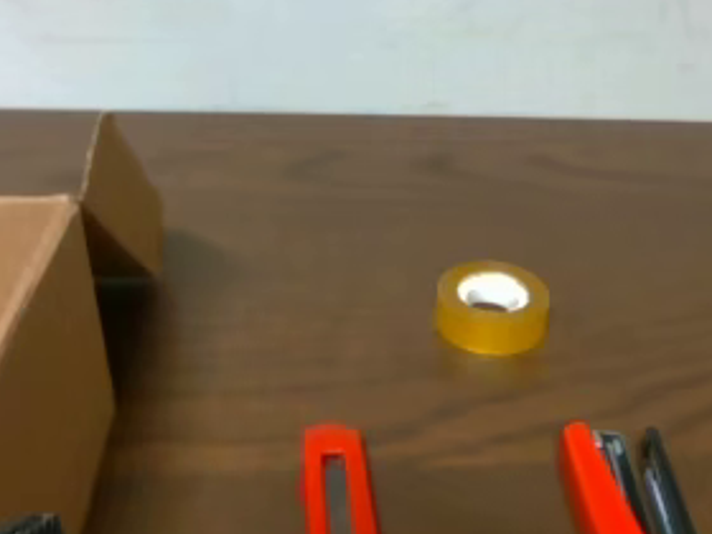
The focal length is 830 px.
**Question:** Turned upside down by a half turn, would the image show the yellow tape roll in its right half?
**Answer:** No.

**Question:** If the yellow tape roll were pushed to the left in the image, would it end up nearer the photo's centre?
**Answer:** Yes.

